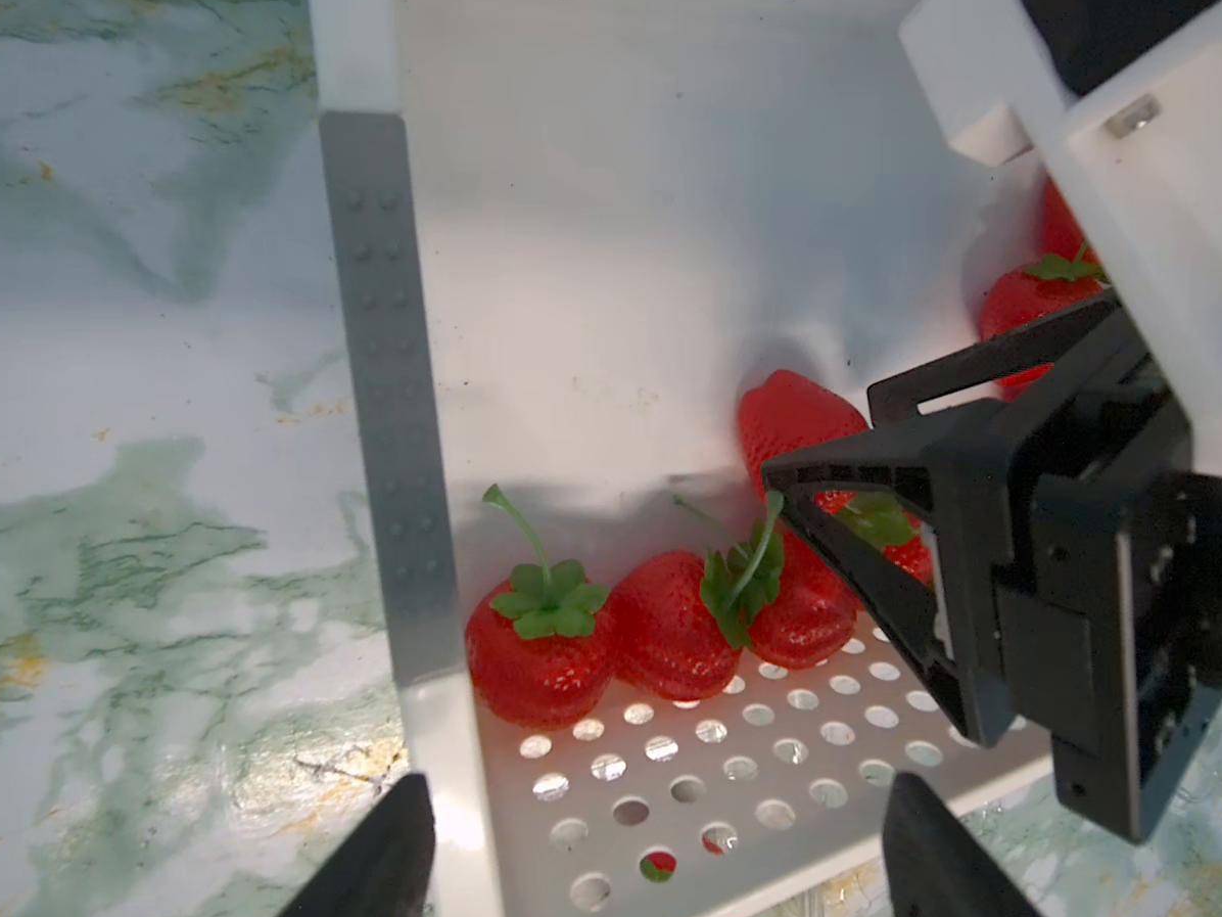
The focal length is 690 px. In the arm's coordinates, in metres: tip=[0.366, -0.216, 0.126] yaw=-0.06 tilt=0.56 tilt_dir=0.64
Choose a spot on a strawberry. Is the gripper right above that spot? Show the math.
Strawberry: pixel (534, 632)
Going straight down, the gripper lands at: (491, 595)
Gap right in the image ≈ 0.008 m
Gap up in the image ≈ -0.008 m
Image right, in the arm's axes = (cos(yaw), sin(yaw)) = (cos(-0.06), sin(-0.06)) = (0.998, -0.060)
Image up, in the arm's axes = (-sin(yaw), cos(yaw)) = (0.060, 0.998)
Move = gap right · image right + gap up · image up = 0.008 · (0.998, -0.060) + (-0.008) · (0.060, 0.998) = (0.008, -0.008) m
Target = tip + move = (0.366, -0.216) + (0.008, -0.008) = (0.374, -0.224) m
Distance to move = √(0.008² + (-0.008)²) = 0.011 m
Lined up (within 0.02 m)? 0.011 < 0.02, so yes
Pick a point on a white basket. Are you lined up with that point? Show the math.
White basket: pixel (698, 201)
Going straight down, the gripper lands at: (491, 595)
Gap right in the image ≈ 0.068 m
Gap up in the image ≈ 0.098 m
Image right, in the arm's axes = (cos(yaw), sin(yaw)) = (cos(-0.06), sin(-0.06)) = (0.998, -0.060)
Image up, in the arm's axes = (-sin(yaw), cos(yaw)) = (0.060, 0.998)
Move = gap right · image right + gap up · image up = 0.068 · (0.998, -0.060) + 0.098 · (0.060, 0.998) = (0.074, 0.094) m
Target = tip + move = (0.366, -0.216) + (0.074, 0.094) = (0.440, -0.122) m
Distance to move = √(0.074² + 0.094²) = 0.120 m
Lined up (within 0.02 m)? 0.120 ≥ 0.02, so no
